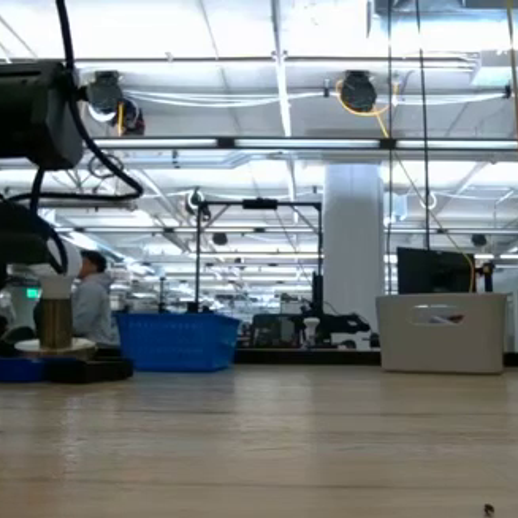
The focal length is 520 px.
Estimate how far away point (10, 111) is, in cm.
35.1
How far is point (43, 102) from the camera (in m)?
0.350
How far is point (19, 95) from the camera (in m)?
0.351
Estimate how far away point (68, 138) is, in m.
0.382
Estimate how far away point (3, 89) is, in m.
0.353
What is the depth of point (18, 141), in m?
0.362
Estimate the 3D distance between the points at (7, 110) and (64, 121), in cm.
3.7
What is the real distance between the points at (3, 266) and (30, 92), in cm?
12.1
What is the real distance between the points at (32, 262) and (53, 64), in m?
0.146
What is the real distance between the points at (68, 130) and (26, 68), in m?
0.050
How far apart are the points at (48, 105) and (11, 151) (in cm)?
4.7
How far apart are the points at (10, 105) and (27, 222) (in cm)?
10.3
